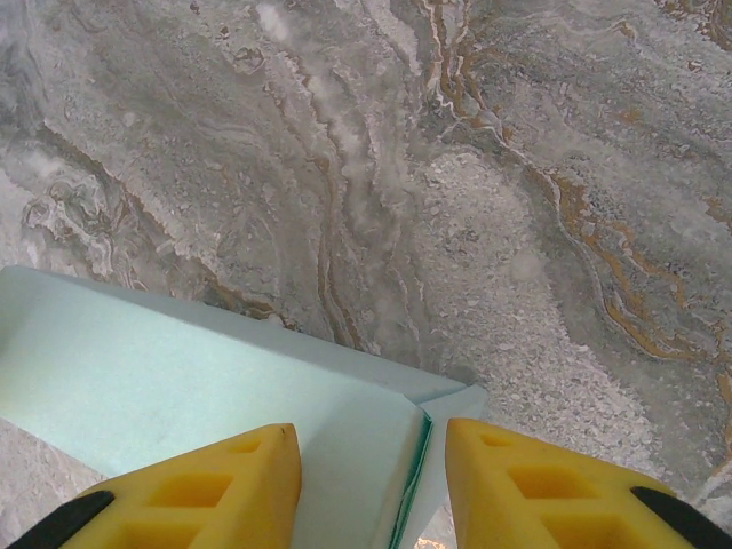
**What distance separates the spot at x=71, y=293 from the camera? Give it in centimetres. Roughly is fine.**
The spot at x=71, y=293 has a depth from the camera of 14 cm.

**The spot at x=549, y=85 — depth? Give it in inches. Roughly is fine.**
In this image, the depth of the spot at x=549, y=85 is roughly 8 in.

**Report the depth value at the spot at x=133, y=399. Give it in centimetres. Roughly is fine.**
The distance between the lens and the spot at x=133, y=399 is 12 cm.

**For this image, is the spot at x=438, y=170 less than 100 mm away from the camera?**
no

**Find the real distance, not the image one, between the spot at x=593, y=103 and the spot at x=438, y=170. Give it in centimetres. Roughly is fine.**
The estimated distance from the spot at x=438, y=170 to the spot at x=593, y=103 is 7 cm.

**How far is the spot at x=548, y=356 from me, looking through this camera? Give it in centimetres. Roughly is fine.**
Along the camera's viewing axis, the spot at x=548, y=356 is 18 cm out.

